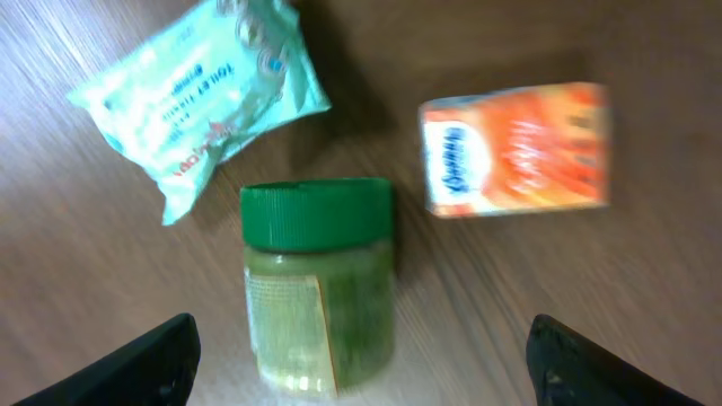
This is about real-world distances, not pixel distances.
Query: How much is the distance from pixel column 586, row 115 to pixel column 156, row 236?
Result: Approximately 23.5 centimetres.
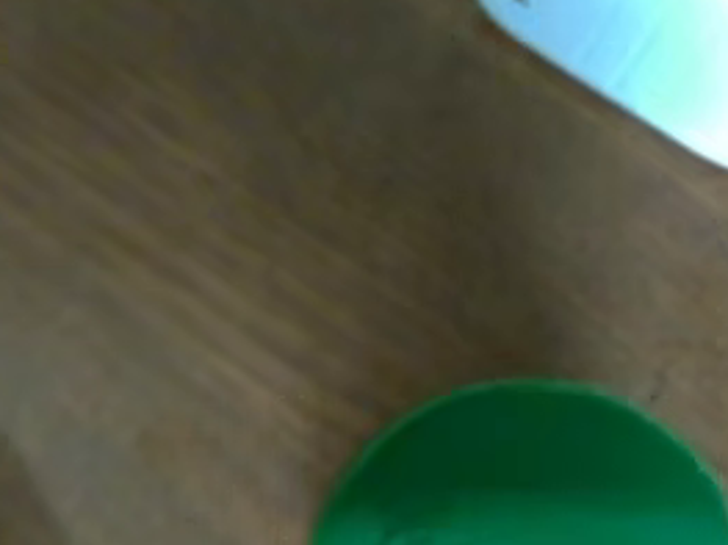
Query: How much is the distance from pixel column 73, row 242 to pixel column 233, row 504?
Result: Approximately 7.6 centimetres.
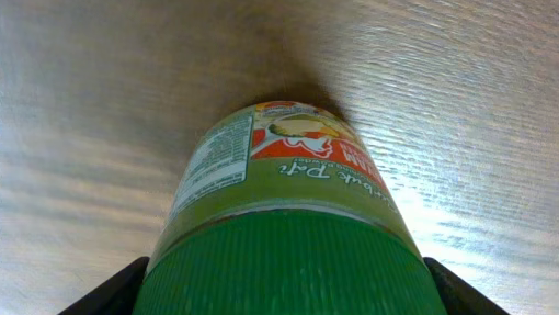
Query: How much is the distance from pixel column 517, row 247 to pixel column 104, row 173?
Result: Approximately 18.4 centimetres.
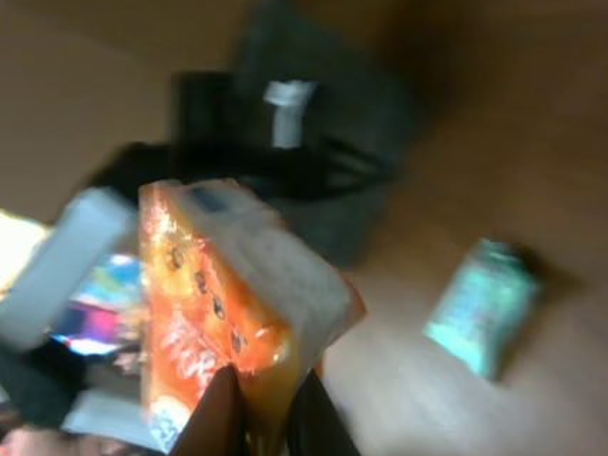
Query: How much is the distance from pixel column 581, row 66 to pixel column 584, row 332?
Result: Approximately 26.4 centimetres.
